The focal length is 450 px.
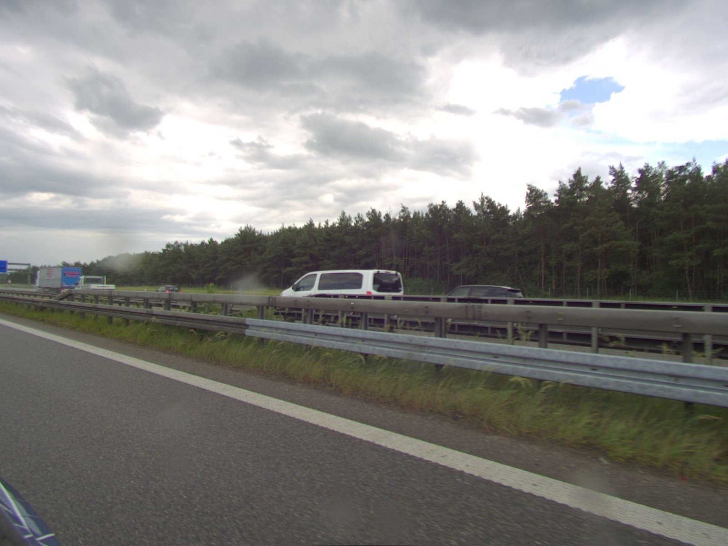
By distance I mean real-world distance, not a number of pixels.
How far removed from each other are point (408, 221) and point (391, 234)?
10.8 ft

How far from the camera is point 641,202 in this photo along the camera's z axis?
50645 millimetres

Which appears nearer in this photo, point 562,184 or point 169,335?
point 169,335

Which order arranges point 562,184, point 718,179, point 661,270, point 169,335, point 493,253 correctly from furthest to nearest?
point 493,253 → point 562,184 → point 661,270 → point 718,179 → point 169,335

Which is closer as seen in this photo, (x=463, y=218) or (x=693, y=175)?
(x=693, y=175)

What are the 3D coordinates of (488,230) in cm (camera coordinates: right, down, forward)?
(1394, -462, 5060)

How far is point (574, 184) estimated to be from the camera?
46000 millimetres

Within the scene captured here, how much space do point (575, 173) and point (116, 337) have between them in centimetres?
4718

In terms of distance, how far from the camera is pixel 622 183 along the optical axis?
50.7 m

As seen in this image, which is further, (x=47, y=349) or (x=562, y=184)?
(x=562, y=184)

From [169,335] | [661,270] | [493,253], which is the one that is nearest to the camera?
[169,335]

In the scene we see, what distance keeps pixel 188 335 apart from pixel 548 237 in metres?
47.1

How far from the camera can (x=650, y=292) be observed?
51682mm

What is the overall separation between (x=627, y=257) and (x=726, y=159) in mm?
15440

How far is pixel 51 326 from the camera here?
14672 mm

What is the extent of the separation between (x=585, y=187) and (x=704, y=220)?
34.4 feet

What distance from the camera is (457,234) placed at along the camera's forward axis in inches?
2084

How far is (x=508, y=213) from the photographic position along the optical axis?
54.0 meters

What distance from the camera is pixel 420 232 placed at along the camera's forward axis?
58102 millimetres

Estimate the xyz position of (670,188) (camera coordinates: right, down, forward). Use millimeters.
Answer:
(32209, -8611, 47232)

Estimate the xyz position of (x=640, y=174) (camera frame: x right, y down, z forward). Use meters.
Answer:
(30.47, -10.51, 49.59)

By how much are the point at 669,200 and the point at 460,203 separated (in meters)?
23.3

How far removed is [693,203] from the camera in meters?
42.8
